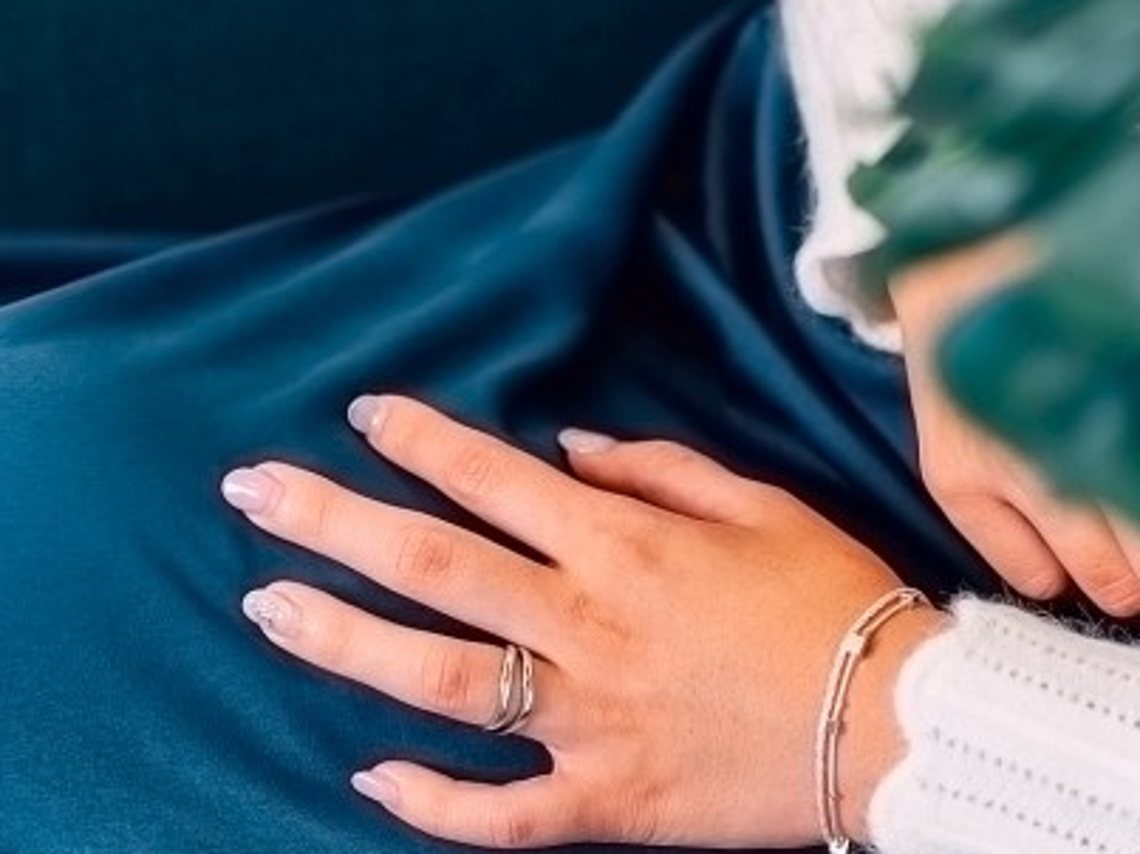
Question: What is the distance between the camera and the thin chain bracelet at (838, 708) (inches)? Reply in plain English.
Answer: The thin chain bracelet at (838, 708) sits 29.5 in from the camera.

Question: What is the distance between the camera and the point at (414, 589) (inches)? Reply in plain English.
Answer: The point at (414, 589) sits 30.2 in from the camera.

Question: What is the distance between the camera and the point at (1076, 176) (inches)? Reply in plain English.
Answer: The point at (1076, 176) sits 18.9 in from the camera.

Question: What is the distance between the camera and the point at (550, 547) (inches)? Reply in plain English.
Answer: The point at (550, 547) sits 30.8 in from the camera.

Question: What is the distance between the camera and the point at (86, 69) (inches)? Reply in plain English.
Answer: The point at (86, 69) sits 38.8 in from the camera.

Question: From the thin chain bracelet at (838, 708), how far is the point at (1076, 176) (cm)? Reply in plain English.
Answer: A straight line from the thin chain bracelet at (838, 708) to the point at (1076, 176) would be 28.7 cm long.

